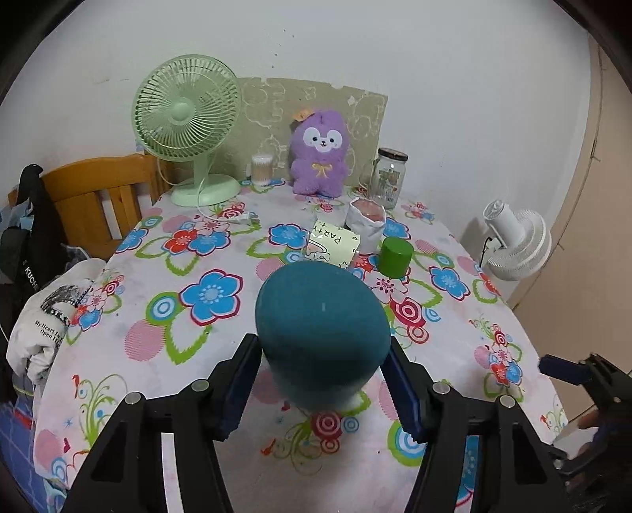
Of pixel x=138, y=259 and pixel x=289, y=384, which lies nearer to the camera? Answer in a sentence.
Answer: Between pixel x=138, y=259 and pixel x=289, y=384, the lens is nearest to pixel x=289, y=384.
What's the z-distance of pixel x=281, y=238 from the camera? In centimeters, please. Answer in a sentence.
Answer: The camera sees pixel x=281, y=238 at a depth of 40.2cm.
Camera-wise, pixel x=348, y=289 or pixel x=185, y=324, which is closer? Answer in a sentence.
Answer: Of pixel x=348, y=289 and pixel x=185, y=324, nearest the camera position is pixel x=348, y=289.
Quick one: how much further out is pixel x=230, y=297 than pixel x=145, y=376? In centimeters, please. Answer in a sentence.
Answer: Relative to pixel x=145, y=376, pixel x=230, y=297 is further back by 10.3cm.
